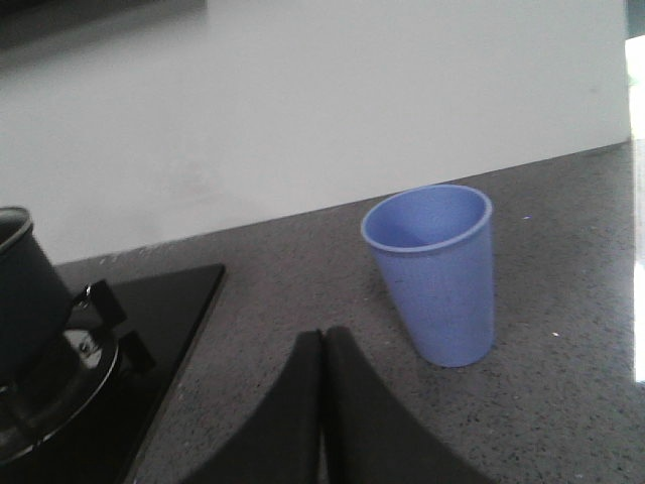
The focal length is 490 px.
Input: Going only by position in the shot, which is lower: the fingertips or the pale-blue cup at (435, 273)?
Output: The fingertips.
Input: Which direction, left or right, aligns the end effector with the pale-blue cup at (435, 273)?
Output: right
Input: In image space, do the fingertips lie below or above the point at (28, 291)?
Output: Below.
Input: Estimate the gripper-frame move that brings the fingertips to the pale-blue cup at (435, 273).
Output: Right: 6.5 centimetres, down: 5.2 centimetres, forward: 15.9 centimetres.
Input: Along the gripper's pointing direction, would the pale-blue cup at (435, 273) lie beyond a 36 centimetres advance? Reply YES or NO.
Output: NO.
